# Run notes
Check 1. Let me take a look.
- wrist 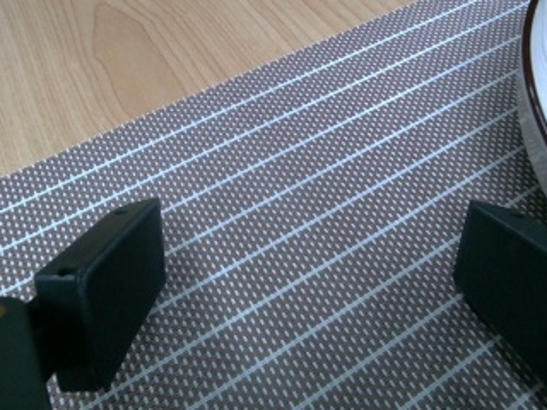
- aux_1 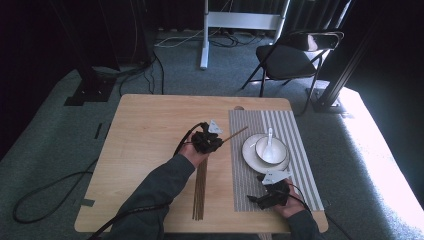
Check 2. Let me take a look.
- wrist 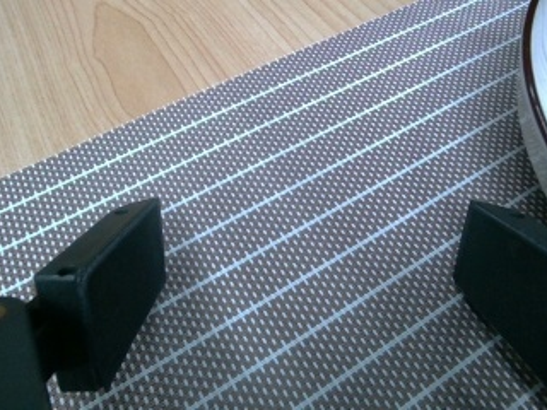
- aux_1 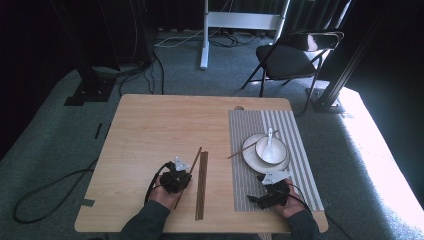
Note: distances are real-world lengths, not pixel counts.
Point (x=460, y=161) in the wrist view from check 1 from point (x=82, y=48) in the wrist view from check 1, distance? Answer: Approximately 146 mm.
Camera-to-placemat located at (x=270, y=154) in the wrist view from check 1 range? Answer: Approximately 121 mm.
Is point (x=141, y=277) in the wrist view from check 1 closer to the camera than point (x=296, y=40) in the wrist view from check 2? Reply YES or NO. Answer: YES.
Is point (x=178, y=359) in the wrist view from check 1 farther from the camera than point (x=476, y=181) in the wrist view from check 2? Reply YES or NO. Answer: NO.
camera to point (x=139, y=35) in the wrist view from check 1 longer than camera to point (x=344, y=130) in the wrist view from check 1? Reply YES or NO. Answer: YES.
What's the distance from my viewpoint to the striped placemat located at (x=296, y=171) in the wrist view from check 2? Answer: Approximately 118 mm.
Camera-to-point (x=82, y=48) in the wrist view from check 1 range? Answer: Approximately 145 mm.
